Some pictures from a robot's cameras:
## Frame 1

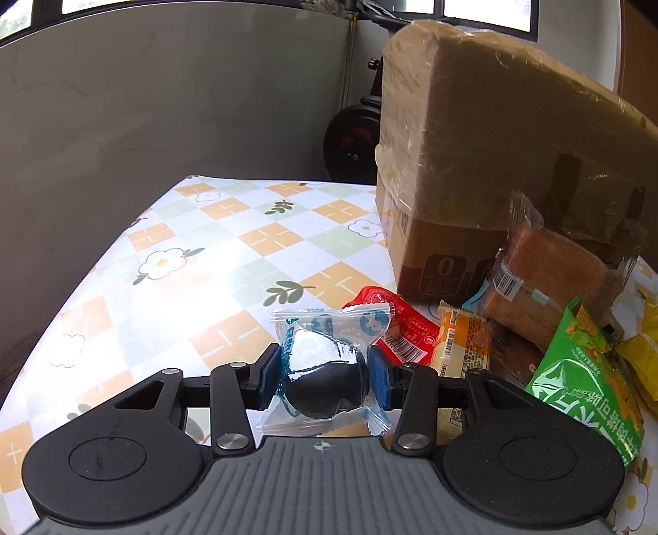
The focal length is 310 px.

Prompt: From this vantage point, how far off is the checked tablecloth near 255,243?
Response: About 349 millimeters.

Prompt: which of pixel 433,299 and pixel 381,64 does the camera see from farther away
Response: Pixel 381,64.

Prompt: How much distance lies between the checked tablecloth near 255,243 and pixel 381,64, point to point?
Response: About 1120 millimeters.

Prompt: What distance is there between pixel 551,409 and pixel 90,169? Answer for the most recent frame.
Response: About 1114 millimeters.

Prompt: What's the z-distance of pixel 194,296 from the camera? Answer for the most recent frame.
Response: About 273 millimeters.

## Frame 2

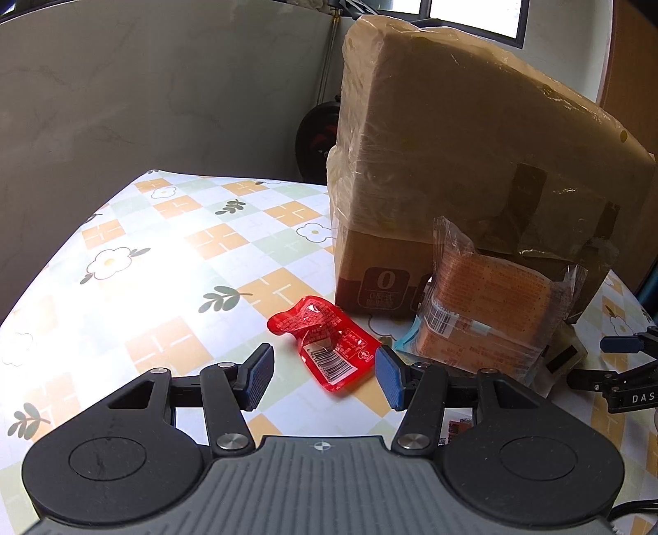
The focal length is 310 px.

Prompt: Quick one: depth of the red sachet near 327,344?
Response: About 233 millimeters.

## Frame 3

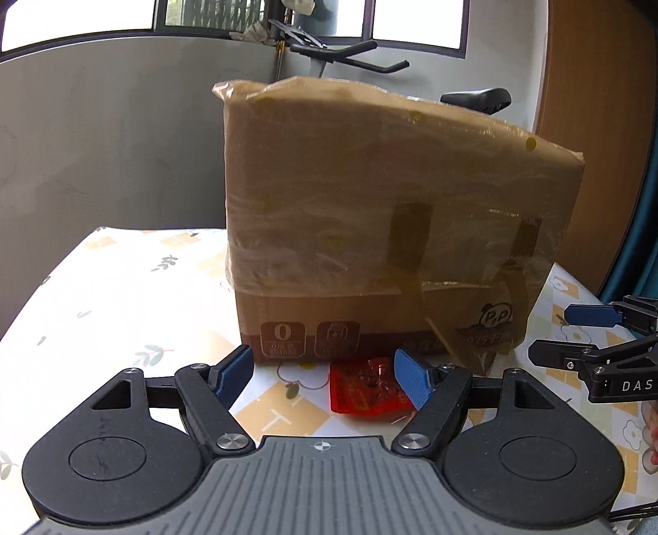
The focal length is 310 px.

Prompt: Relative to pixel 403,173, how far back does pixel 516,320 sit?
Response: About 95 millimeters.

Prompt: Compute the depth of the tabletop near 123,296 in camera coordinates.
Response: About 332 millimeters.

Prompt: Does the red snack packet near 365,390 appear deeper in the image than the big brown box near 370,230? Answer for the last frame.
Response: Yes.

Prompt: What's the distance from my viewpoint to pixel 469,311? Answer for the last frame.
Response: About 257 millimeters.

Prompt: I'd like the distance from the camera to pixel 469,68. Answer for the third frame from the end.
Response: About 145 millimeters.

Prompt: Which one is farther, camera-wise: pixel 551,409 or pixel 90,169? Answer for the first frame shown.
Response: Pixel 90,169.

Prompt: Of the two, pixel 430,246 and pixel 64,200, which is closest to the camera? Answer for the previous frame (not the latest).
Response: Pixel 430,246.

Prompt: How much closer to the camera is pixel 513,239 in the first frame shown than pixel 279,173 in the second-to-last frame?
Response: 1249 millimeters.

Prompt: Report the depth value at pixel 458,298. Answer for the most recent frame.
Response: About 245 millimeters.

